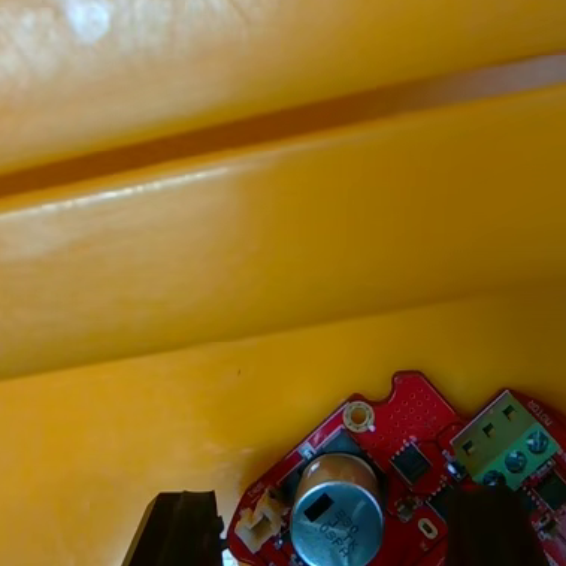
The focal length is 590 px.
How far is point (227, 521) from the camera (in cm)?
12.1
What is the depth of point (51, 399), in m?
0.119
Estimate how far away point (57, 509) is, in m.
0.124
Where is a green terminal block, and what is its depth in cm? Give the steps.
Location: (509, 441)
Edges: (471, 477), (534, 417)
Size in pixels = sqrt((534 - 471)**2 + (477 - 417)**2) = 87 px
Actual size ~ 1.7 cm
Depth = focal length * actual size / size in pixels = 590 * 1.7 / 87 = 11.5 cm
